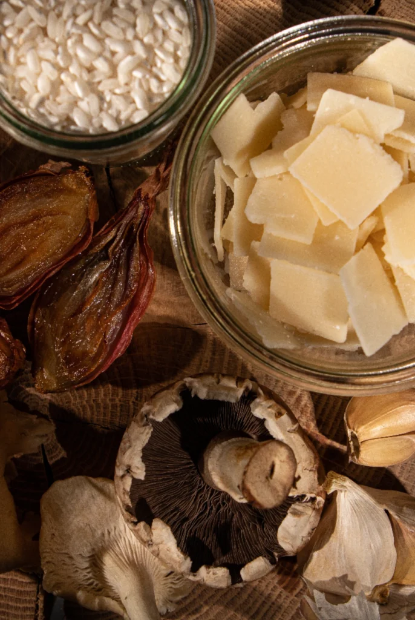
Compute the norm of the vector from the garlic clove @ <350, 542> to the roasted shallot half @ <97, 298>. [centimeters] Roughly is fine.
The distance is about 10 cm.

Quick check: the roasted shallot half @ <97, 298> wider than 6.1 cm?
Nope

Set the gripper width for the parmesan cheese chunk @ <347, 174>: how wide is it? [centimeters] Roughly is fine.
I'd estimate 2 cm.

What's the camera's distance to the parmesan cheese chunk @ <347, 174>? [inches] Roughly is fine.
Roughly 8 in.

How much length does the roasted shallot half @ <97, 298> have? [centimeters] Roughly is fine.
It's 7 cm long.

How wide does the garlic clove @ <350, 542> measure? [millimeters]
Roughly 24 mm.

